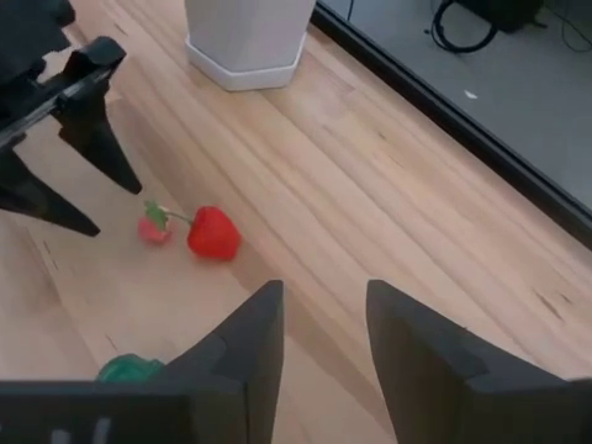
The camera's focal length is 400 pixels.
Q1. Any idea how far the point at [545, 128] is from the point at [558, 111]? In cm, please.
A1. 15.6 centimetres

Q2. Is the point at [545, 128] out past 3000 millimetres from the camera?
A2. no

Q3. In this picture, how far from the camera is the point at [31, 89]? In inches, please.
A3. 10.0 inches, roughly.

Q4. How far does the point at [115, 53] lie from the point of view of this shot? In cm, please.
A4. Maybe 28.7 centimetres.

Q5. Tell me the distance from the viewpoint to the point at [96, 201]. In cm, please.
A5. Close to 33.3 centimetres.

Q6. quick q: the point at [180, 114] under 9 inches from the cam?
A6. no

